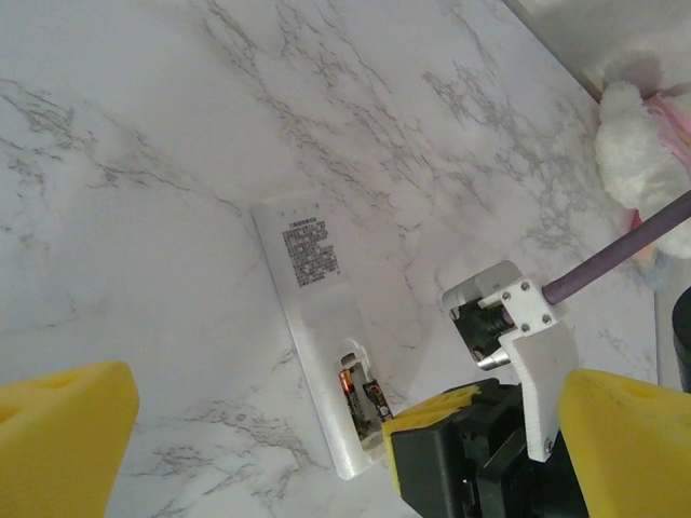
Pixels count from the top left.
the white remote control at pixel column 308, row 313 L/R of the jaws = left
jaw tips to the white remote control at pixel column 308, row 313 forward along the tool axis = 134 millimeters
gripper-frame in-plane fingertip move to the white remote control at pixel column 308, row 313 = 25 millimeters left and 81 millimeters down
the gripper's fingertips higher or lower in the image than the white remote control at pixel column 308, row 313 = lower
